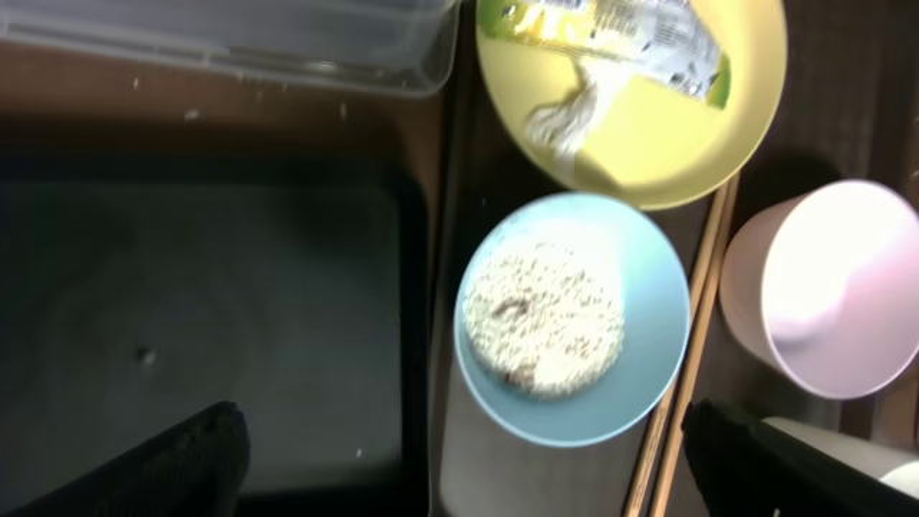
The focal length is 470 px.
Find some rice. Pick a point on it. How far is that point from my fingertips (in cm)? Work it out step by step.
Where the fingertips would meet: at (458, 424), depth ≈ 9.5 cm
Rice: at (543, 293), depth ≈ 26.3 cm
Ahead = object depth − fingertip depth = 26.3 − 9.5 = 16.8 cm
Right of the fingertips ≈ 4.6 cm
Down from the fingertips ≈ -1.4 cm
Straight-line distance = √(ahead² + right² + down²) = √(16.8² + 4.6² + (-1.4)²) = 17.5 cm
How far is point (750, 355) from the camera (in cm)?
29.7
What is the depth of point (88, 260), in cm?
21.6
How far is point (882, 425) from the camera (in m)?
0.324
